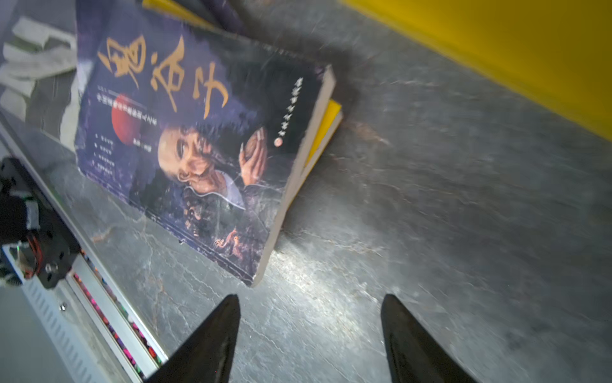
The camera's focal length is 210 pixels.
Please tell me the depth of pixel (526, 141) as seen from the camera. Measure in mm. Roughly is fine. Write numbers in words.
One hundred fifty-five millimetres

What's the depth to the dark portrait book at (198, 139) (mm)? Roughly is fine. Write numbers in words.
One hundred sixty-two millimetres

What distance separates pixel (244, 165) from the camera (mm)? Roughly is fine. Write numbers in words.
One hundred fifty-one millimetres

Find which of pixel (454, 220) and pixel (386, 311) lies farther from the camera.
Pixel (454, 220)

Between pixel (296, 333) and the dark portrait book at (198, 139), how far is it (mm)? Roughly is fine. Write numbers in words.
One hundred seventy-seven millimetres

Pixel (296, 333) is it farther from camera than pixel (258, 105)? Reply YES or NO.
YES

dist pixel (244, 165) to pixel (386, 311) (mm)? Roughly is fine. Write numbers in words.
One hundred sixteen millimetres

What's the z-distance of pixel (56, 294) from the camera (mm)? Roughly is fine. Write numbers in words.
Two hundred eighty-four millimetres

